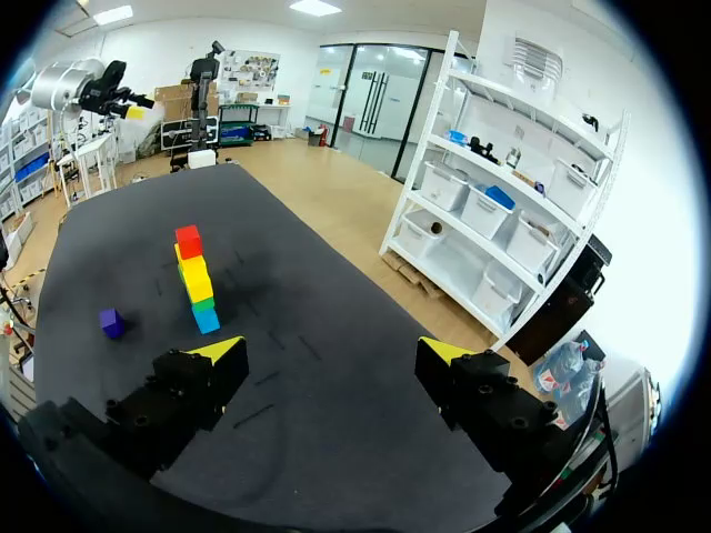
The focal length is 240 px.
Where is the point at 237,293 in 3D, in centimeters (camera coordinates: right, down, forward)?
(-16.5, 5.6, 34.9)

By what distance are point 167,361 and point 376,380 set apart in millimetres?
284

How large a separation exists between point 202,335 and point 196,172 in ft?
2.09

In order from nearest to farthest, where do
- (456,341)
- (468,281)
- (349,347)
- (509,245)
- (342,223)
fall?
(349,347)
(509,245)
(456,341)
(468,281)
(342,223)

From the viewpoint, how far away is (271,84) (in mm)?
3150

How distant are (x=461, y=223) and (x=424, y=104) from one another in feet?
7.78

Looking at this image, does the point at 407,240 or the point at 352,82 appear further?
the point at 352,82

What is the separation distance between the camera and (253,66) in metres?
2.68

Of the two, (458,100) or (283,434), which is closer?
(283,434)

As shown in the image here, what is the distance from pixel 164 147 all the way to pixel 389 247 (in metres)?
3.28

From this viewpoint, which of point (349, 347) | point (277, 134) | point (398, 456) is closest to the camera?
point (398, 456)

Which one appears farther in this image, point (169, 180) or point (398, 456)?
point (169, 180)

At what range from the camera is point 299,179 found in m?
2.60

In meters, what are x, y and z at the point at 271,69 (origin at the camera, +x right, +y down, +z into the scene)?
(-1.166, -3.243, 2.920)

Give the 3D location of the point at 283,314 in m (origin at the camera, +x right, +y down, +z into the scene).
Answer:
(-0.084, 0.085, 0.341)

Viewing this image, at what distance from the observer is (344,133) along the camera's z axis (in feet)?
12.30

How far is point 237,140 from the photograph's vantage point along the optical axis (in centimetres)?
310.1

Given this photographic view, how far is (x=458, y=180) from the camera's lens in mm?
1186

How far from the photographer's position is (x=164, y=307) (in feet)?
0.94

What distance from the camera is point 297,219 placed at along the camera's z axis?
1.827 ft

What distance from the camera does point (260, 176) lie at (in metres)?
2.49

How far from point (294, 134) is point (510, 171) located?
4.22 m

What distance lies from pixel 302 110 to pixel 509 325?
473.5 centimetres
